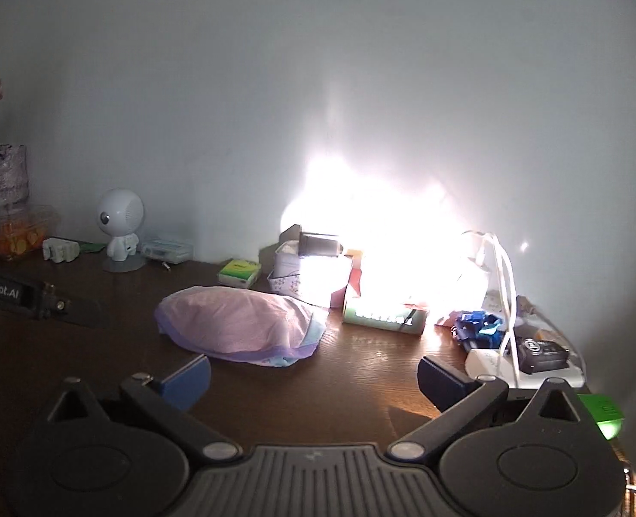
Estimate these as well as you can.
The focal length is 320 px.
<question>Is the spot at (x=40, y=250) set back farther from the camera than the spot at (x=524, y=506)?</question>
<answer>Yep</answer>
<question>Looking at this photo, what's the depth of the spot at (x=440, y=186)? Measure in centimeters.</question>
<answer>41.6</answer>
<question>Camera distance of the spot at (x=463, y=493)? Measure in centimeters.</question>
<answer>3.9</answer>
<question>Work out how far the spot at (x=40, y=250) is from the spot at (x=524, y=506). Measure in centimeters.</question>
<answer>71.6</answer>
